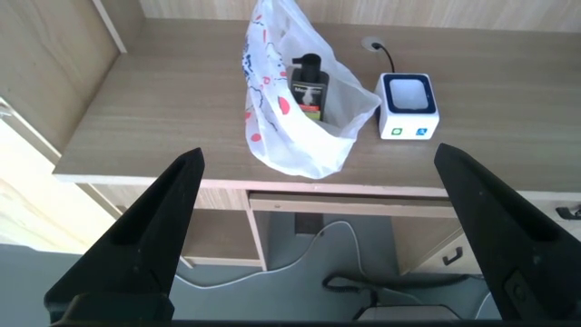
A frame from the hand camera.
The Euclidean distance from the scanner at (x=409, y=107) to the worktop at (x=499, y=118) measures 21.5 cm.
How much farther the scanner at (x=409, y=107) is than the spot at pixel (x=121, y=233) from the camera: 43.8 cm.
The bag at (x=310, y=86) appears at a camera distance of 49.4 cm.
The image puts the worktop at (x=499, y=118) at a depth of 58.7 cm.
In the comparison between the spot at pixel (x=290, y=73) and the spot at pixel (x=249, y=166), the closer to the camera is the spot at pixel (x=249, y=166).
